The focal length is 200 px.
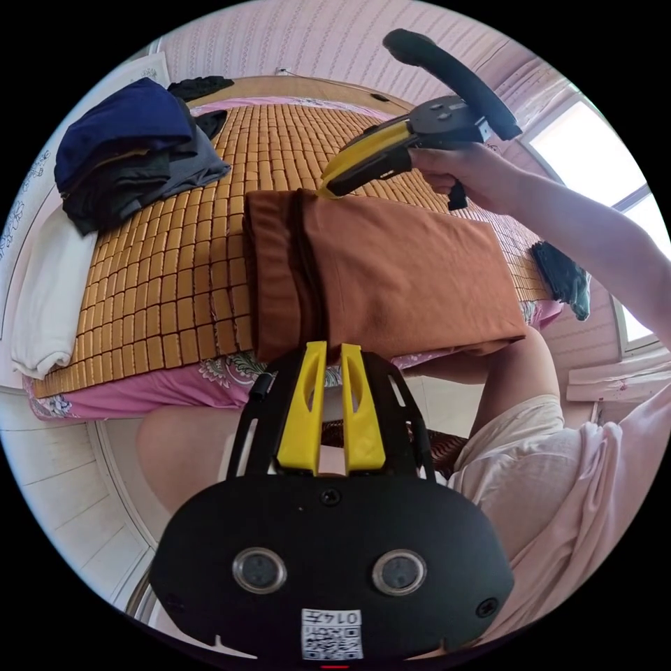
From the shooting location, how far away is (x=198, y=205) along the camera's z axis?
0.944 ft

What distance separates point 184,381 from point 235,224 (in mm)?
296

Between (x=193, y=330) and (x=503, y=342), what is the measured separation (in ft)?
2.222

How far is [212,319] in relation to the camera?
267mm

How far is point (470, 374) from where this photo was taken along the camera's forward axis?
0.695 m

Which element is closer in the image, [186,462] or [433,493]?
[433,493]

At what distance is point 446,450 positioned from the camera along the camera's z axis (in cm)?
44.5

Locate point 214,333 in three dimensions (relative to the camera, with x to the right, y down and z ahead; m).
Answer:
(-0.188, -0.014, 0.265)

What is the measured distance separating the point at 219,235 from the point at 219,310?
152 mm

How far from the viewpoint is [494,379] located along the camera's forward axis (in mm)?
487

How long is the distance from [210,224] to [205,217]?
23mm

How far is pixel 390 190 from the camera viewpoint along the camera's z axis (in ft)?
1.459

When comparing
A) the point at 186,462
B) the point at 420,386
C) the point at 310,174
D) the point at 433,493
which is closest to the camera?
the point at 433,493

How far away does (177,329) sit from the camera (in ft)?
0.817

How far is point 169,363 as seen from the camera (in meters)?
0.238

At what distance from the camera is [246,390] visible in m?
0.285

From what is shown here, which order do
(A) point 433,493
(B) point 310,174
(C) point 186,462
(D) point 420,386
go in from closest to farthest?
(A) point 433,493, (C) point 186,462, (B) point 310,174, (D) point 420,386

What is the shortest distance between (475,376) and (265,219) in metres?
0.854

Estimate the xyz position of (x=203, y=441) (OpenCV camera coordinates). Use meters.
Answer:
(-0.215, 0.159, 0.249)

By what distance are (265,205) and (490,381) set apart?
2.358 ft

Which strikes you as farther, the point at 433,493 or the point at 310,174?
the point at 310,174

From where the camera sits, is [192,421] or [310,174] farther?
[310,174]

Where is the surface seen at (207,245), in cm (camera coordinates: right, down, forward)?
(-23.4, -17.4, 28.2)
